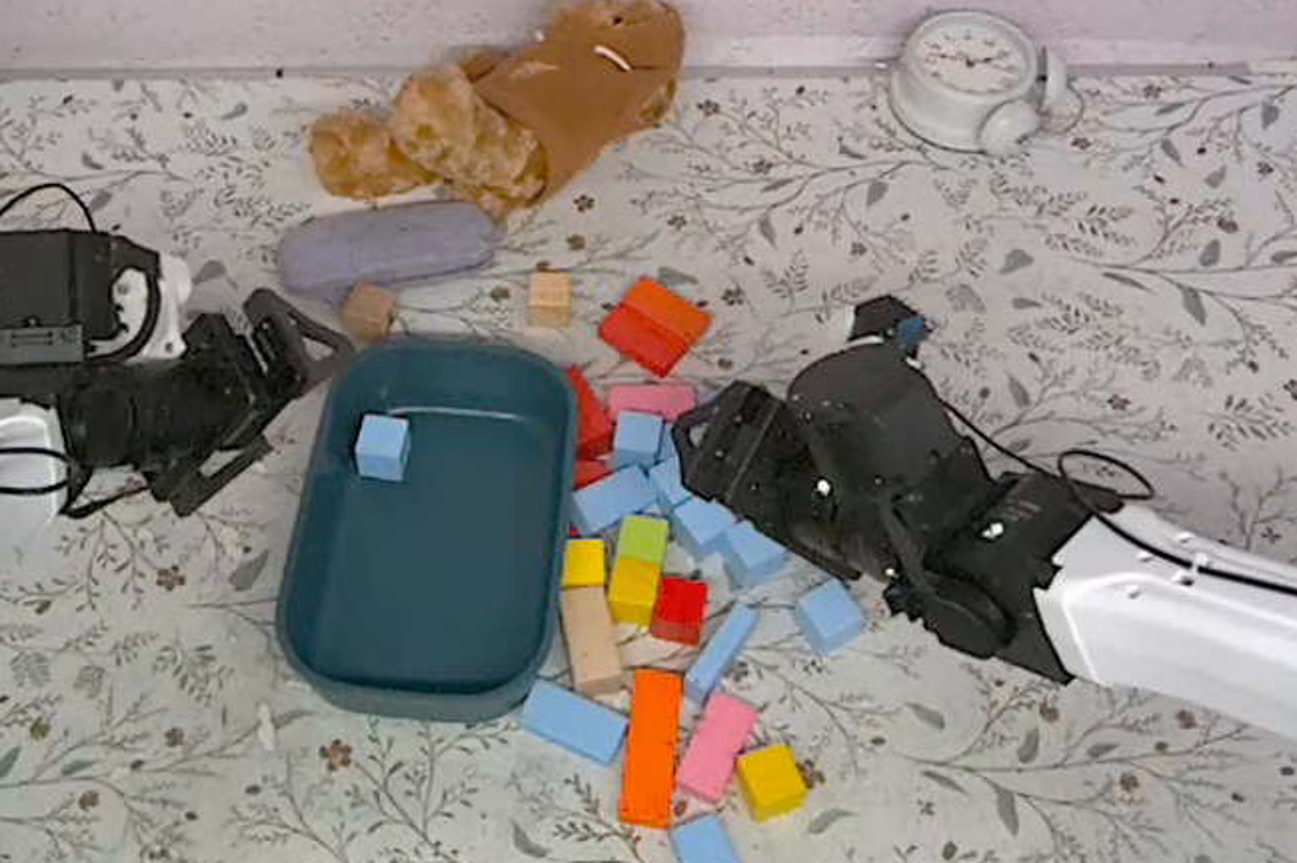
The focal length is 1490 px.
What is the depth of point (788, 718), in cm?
89.6
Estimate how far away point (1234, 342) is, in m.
1.075
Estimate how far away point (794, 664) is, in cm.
91.8
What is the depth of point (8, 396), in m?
0.670
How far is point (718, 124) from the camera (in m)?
1.218
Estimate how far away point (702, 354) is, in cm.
106.5
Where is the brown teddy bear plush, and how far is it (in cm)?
(508, 122), 107.8 cm
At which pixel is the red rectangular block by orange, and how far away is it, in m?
(650, 326), 1.074 m
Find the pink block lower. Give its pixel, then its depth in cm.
(728, 724), 88.9 cm
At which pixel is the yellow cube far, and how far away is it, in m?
(774, 786), 0.856 m
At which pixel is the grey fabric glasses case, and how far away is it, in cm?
(326, 248), 108.6 cm
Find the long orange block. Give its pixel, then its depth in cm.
(656, 734), 88.0 cm
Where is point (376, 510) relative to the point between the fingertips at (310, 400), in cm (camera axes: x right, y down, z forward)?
3.3, 8.0, 6.1
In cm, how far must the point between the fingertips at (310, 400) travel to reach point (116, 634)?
19.3
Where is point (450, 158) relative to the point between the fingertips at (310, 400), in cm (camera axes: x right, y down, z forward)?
7.9, -15.4, 9.7
